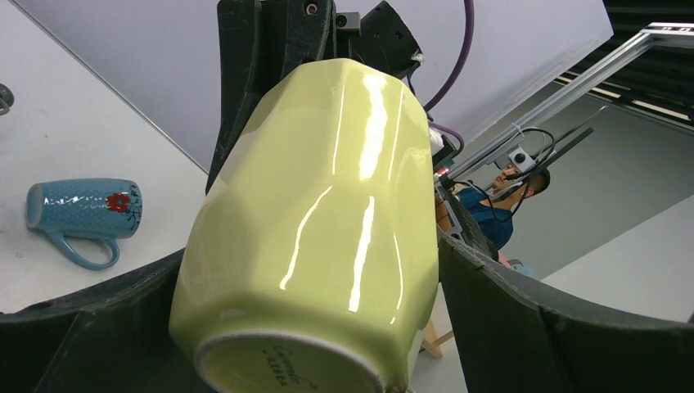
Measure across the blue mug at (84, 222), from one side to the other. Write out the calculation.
True span ~ 11.0 cm
Edges: (84, 178), (84, 267)
Span in the image = 267 - 178 = 89 px
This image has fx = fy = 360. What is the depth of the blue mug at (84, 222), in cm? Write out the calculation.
Distance = focal length * true span / span in the image = 360 * 11.0 / 89 = 44.5 cm
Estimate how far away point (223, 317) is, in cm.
7.5
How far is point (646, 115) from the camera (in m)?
2.966
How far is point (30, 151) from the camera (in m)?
0.480
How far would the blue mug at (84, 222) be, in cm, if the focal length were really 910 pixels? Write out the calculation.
Distance = focal length * true span / span in the image = 910 * 11.0 / 89 = 112.5 cm
